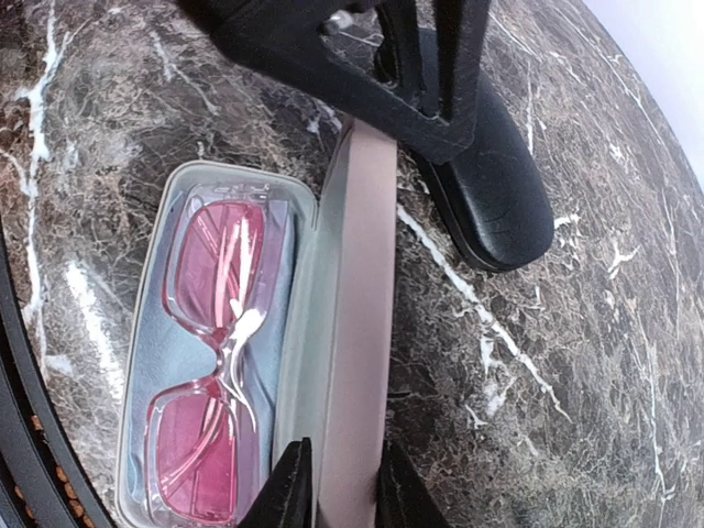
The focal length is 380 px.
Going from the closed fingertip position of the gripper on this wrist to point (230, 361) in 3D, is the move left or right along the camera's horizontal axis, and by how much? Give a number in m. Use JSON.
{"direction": "left", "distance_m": 0.047}

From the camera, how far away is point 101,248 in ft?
0.485

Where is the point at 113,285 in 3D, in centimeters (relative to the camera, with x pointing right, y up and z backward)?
(-10.1, -0.9, -14.6)

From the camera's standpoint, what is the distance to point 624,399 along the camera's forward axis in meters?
0.215

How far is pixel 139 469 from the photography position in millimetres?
129

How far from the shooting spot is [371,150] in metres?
0.105

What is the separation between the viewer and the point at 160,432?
0.135 metres

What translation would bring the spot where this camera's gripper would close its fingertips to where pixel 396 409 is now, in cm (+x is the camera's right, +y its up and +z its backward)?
(2.6, -1.7, -7.5)

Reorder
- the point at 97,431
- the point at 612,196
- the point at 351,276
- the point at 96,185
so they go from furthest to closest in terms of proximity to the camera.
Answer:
1. the point at 612,196
2. the point at 96,185
3. the point at 97,431
4. the point at 351,276

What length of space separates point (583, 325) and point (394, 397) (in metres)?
0.148

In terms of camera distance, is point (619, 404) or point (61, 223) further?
point (619, 404)

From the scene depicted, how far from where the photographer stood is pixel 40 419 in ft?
0.394

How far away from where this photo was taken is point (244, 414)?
145 millimetres

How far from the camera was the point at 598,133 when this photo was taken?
286 mm

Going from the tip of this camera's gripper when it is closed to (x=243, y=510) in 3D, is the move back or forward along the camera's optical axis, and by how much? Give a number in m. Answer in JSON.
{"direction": "forward", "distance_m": 0.041}

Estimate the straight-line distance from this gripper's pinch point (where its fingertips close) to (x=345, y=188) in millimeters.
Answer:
73

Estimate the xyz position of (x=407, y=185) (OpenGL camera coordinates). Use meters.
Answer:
(0.036, 0.044, -0.201)

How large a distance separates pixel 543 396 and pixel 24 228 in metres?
0.296

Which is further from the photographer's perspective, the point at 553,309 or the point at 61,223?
the point at 553,309

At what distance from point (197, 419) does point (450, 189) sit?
0.519 ft

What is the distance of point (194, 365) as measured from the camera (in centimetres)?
14.6

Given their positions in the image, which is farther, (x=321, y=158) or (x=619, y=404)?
(x=619, y=404)

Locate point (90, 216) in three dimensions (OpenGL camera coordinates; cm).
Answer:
(-11.8, 2.3, -14.9)

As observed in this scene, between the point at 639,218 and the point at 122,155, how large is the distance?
1.322 feet

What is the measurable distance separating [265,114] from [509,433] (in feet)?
0.723

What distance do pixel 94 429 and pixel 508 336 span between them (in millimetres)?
215

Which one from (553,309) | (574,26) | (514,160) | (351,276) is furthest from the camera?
(574,26)
